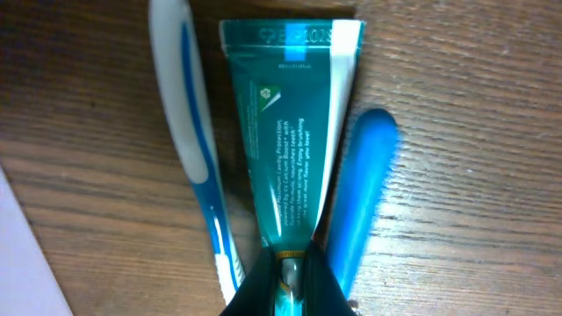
Is it the case that the spot at pixel [233, 40] lies farther from the camera than the spot at pixel [525, 209]?
A) No B) Yes
A)
need distance the spot at pixel [233, 40] to the spot at pixel [520, 170]
A) 10.4 centimeters B) 22.6 centimeters
A)
Where along the depth axis is the spot at pixel [450, 234], counting from the camera?
A) 5.5 centimeters B) 2.7 centimeters C) 1.3 centimeters D) 11.3 centimeters
D)
Is the spot at pixel [474, 79] nearer to the point the photo was taken from than the spot at pixel [197, 202]?
A) No B) Yes
B)
What is the distance between the camera and the spot at pixel [303, 102]?
A) 3.1 centimeters B) 7.4 centimeters C) 4.8 centimeters
B)
Along the viewing direction, how far away is the spot at pixel [520, 170]?
A) 9.8 centimeters B) 5.0 centimeters C) 1.3 centimeters D) 2.6 centimeters
A)
